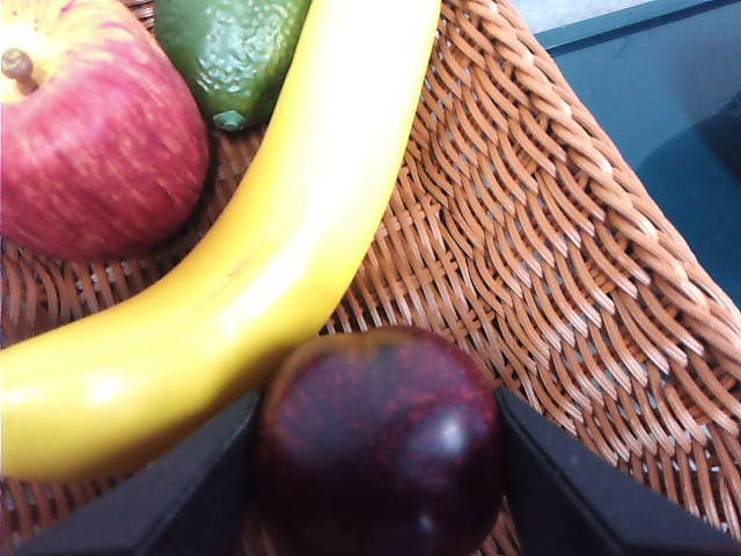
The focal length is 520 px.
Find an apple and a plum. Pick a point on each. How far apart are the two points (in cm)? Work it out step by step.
Apple: pixel (98, 132), depth ≈ 12.9 cm
Plum: pixel (381, 445), depth ≈ 9.8 cm
Difference across the image ≈ 9.6 cm
Depth difference = 12.9 − 9.8 = 3.1 cm
Straight-line distance = √(difference across the image² + depth difference²) = √(9.6² + 3.1²) = 10.1 cm
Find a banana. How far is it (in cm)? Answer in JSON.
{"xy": [249, 266], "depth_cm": 13.7}
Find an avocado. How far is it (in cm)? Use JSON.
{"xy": [233, 52], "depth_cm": 16.3}
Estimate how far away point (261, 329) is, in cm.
13.4
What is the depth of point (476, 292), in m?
0.19
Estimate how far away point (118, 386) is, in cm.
11.6
